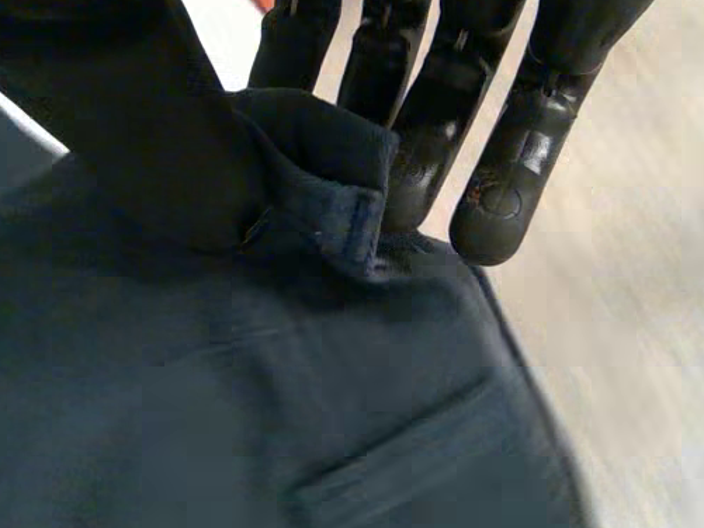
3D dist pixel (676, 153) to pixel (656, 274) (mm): 138
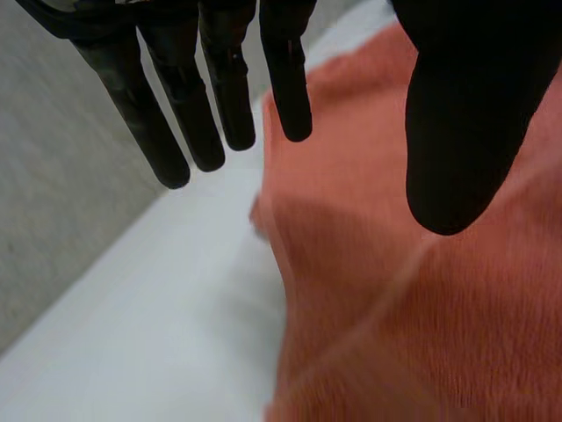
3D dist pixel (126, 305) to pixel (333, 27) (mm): 741
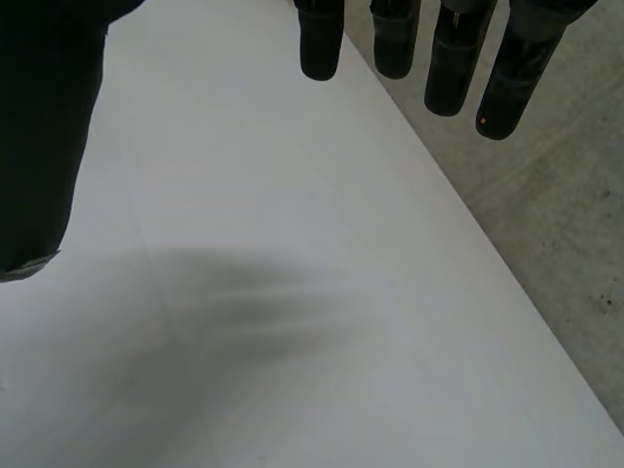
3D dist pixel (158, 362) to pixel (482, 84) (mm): 641
